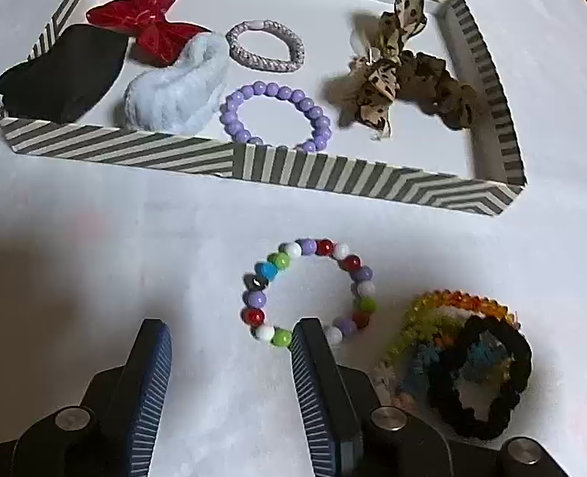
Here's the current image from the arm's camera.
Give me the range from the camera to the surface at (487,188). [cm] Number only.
26.2
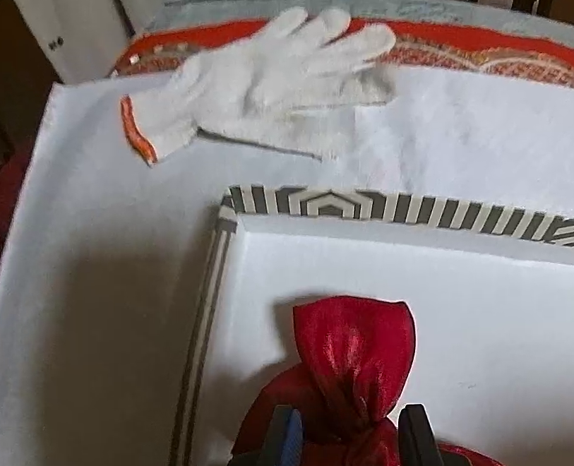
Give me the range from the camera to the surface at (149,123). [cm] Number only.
25.7
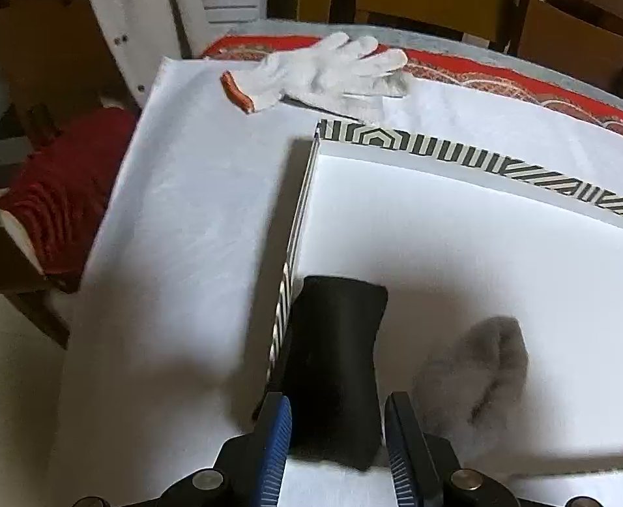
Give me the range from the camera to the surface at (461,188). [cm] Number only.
30.0
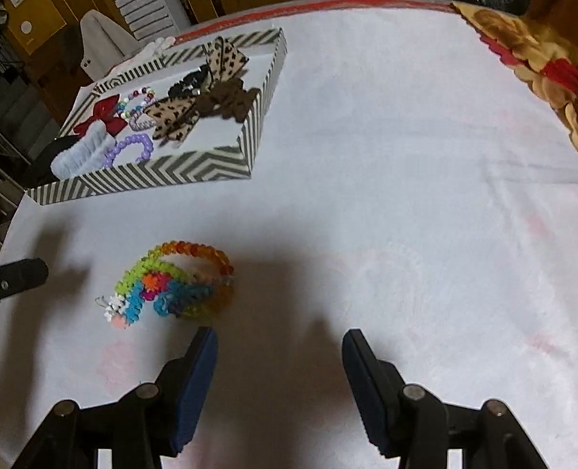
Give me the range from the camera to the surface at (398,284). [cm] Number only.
16.2
